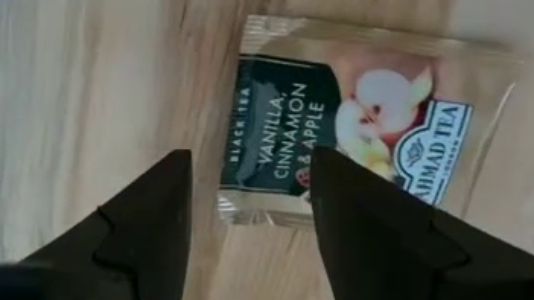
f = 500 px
What's the minimum gripper opening that fits around the dark-green label?
a) 0.003 meters b) 0.014 meters c) 0.030 meters d) 0.006 meters
Answer: c
How far off is the dark-green label from whoever took this picture?
a) 0.015 meters b) 0.065 meters c) 0.031 meters d) 0.138 meters
Answer: d
